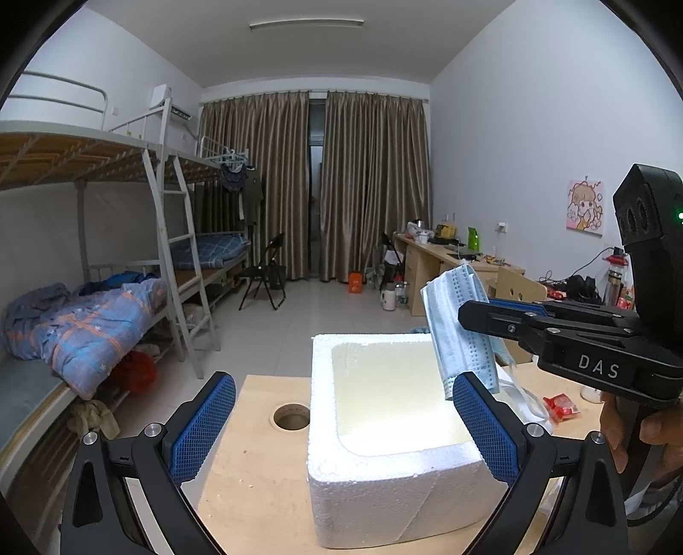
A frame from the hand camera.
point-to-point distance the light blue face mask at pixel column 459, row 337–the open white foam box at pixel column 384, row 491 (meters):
0.10
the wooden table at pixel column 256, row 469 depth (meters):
0.26
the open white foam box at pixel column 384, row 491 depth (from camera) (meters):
0.12
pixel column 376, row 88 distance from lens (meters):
2.81
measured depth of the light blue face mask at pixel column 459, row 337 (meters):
0.15
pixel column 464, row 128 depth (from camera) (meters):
2.19
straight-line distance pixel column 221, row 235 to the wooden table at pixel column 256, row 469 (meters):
3.34
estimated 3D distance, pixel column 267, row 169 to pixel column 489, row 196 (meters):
2.71
